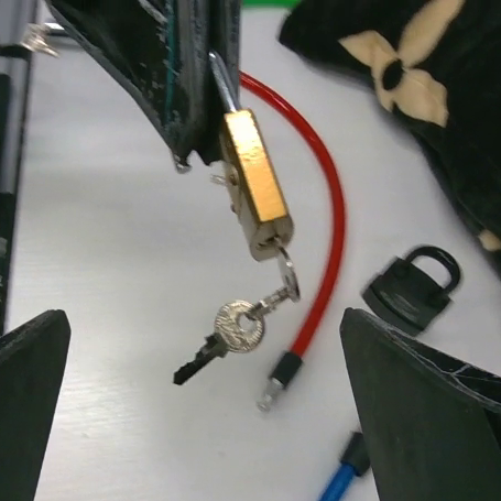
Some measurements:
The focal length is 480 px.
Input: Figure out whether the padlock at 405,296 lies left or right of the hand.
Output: right
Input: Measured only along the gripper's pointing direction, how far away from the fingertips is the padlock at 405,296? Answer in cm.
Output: 12.6
